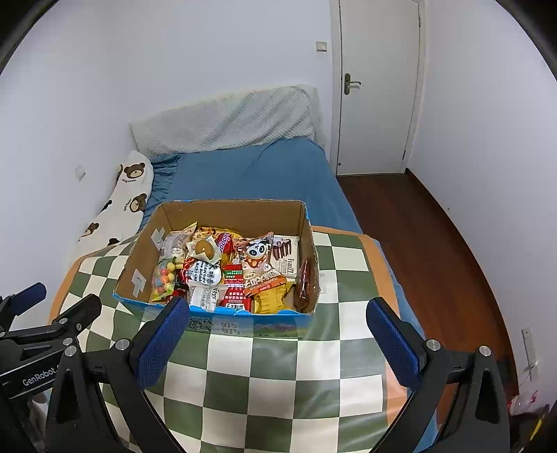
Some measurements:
Question: Estimate, in the real 3D scene, the distance from the surface at (135, 321) to the white door @ (377, 87). I need it in cm.
Answer: 212.2cm.

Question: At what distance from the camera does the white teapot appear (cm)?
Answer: Not found.

